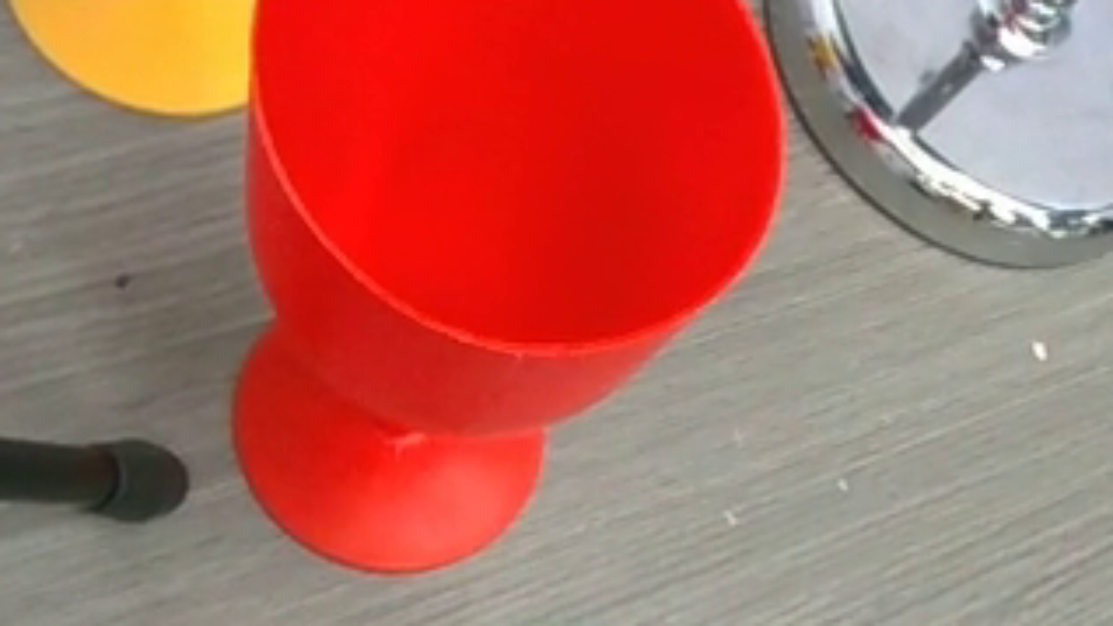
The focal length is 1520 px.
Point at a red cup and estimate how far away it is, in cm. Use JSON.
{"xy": [516, 92], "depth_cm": 27.9}
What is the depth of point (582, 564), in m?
0.38
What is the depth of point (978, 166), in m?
0.43
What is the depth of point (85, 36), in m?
0.37
